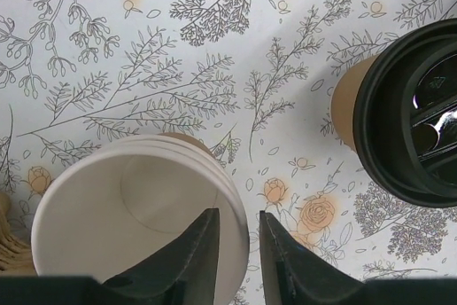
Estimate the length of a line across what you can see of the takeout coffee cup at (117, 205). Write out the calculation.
Physical size ~ 8.6 cm
Edges: (47, 189), (247, 237)
Size in pixels = sqrt((247 - 47)**2 + (237 - 189)**2) = 206 px
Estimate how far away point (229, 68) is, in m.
0.24
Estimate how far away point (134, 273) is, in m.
0.08
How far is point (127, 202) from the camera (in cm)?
23.2
